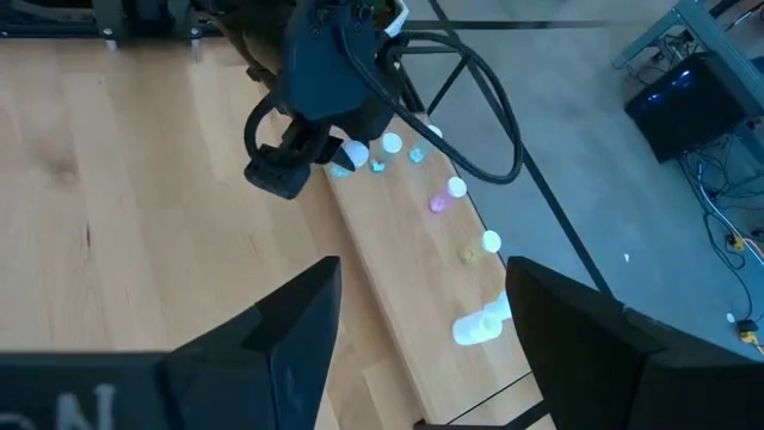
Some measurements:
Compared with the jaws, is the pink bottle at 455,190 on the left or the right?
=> right
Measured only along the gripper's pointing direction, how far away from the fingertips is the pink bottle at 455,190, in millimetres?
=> 378
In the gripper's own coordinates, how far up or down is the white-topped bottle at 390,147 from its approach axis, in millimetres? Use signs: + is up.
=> -42
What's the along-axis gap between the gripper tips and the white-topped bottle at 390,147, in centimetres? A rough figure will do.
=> 39
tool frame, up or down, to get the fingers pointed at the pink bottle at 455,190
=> down
